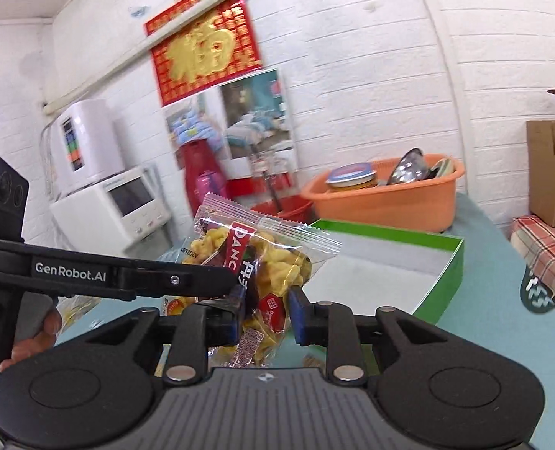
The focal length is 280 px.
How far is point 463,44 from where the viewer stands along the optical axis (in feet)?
1.603

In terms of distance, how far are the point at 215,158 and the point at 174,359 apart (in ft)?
2.421

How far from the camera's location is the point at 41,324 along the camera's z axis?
11.5cm

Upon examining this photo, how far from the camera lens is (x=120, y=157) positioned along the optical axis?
2.787 ft

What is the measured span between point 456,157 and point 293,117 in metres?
0.441

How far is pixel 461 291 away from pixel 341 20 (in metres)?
0.656

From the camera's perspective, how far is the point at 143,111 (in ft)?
2.740

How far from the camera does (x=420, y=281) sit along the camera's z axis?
0.366 m

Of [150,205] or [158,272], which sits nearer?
[158,272]

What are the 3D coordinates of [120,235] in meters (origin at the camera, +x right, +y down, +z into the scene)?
(-0.460, 0.032, 0.750)

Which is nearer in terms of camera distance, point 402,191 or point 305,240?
point 305,240

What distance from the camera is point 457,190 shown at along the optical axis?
643mm

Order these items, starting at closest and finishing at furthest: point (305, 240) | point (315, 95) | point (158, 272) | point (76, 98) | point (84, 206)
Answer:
point (158, 272), point (305, 240), point (315, 95), point (84, 206), point (76, 98)

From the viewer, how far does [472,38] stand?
1.546 feet

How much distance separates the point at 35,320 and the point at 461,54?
855 mm

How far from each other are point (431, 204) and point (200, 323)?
0.469m

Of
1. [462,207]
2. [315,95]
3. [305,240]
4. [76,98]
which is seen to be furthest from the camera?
[76,98]

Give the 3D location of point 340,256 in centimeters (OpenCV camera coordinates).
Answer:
(11.5, 5.6, 50.8)

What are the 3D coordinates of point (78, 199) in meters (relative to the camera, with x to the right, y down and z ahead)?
(-0.643, -0.082, 0.763)

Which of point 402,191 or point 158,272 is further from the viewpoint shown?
point 402,191

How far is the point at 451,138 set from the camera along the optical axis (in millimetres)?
599

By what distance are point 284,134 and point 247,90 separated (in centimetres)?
15.7

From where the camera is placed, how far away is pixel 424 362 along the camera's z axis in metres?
0.053
